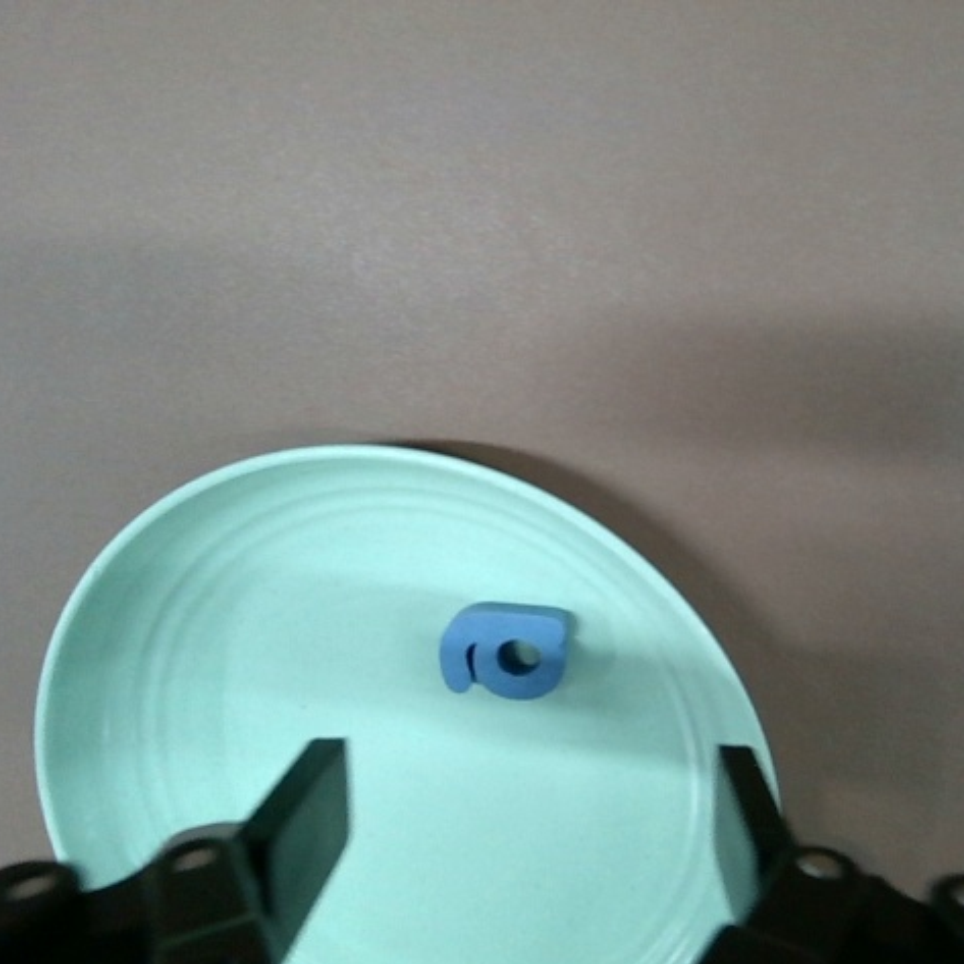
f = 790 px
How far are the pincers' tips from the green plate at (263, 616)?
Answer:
98mm in a straight line.
